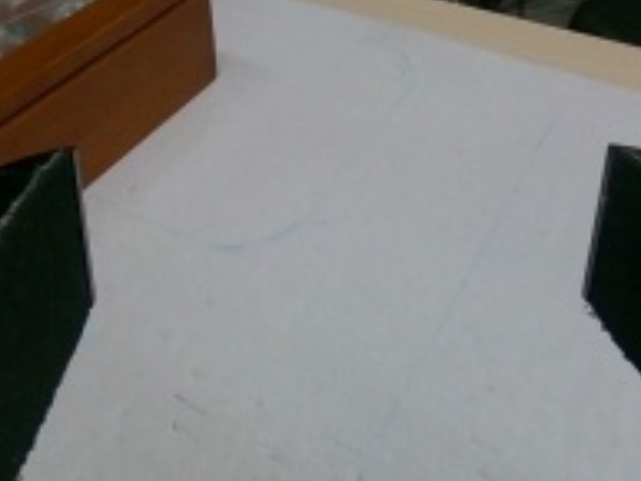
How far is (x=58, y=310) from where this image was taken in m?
0.095

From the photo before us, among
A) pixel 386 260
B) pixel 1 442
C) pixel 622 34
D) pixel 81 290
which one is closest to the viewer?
pixel 1 442

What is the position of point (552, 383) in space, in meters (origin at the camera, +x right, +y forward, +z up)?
(0.078, 0.250, -0.048)

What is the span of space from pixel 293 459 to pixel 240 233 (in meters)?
0.104

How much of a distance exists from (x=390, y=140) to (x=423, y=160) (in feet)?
0.068

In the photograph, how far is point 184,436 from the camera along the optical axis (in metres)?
0.232

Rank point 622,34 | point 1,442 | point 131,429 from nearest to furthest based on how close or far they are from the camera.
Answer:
point 1,442
point 131,429
point 622,34

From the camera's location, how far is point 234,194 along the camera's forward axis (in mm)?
316

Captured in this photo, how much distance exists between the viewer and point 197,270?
0.284 meters

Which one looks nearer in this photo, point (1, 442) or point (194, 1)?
point (1, 442)

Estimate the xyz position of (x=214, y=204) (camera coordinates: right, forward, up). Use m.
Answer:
(-0.046, 0.311, 0.016)

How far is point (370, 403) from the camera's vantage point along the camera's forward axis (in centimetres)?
24.2

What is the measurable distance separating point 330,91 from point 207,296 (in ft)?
0.492

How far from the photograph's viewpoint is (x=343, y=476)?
0.734ft

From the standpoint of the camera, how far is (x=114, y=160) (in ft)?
1.076

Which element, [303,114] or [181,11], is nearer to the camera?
[181,11]

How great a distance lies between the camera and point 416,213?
30.9 centimetres

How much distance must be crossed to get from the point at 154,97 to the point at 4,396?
27.6cm

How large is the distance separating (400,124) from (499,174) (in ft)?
0.185

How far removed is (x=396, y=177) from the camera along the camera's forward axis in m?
0.326

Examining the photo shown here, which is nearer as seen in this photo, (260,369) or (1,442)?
(1,442)

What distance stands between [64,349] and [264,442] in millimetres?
145

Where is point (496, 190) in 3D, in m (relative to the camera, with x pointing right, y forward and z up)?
(0.076, 0.320, 0.022)
